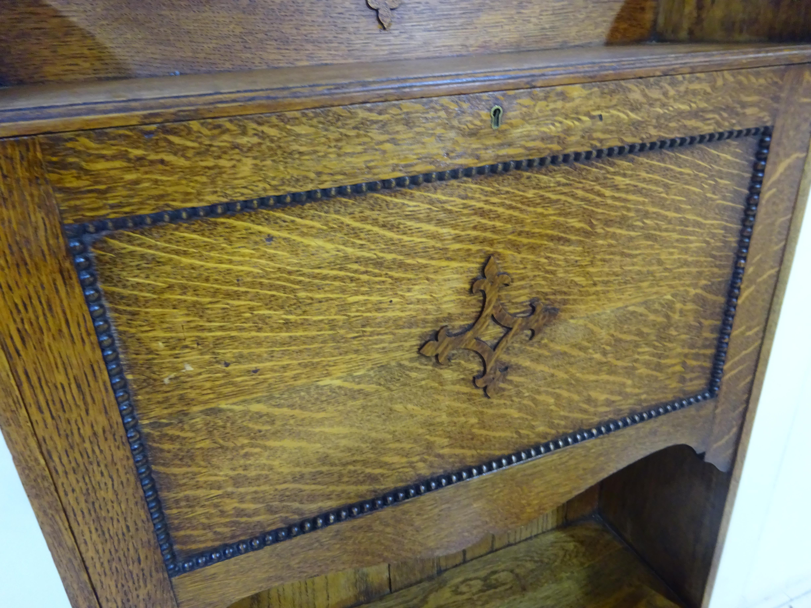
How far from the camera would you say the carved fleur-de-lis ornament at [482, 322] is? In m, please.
Around 0.760 metres
